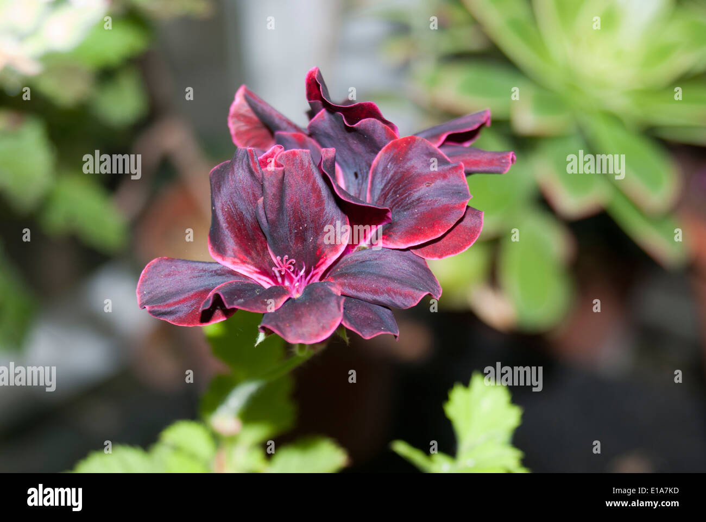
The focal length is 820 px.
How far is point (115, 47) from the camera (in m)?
0.225
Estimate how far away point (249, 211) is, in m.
0.137
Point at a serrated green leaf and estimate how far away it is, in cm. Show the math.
Pixel: (474, 432)
Edge pixels: (422, 470), (514, 405)
Span in pixels = √((514 - 422)² + (470 - 405)²) = 113 px
True span ≈ 2.4 cm
Distance from the camera = focal length · true span / span in pixels = 820 · 2.4 / 113 = 17.4 cm
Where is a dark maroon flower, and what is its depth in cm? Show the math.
Pixel: (283, 258)
Edge pixels: (150, 262), (437, 284)
Span in pixels = √((437 - 150)² + (284 - 262)²) = 288 px
True span ≈ 4.7 cm
Distance from the camera = focal length · true span / span in pixels = 820 · 4.7 / 288 = 13.4 cm
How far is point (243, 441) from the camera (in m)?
0.194
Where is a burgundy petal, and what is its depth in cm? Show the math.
Pixel: (239, 218)
Edge pixels: (235, 153), (245, 274)
Span in pixels = √((245 - 235)² + (274 - 153)²) = 121 px
True span ≈ 2.0 cm
Distance from the camera = focal length · true span / span in pixels = 820 · 2.0 / 121 = 13.6 cm
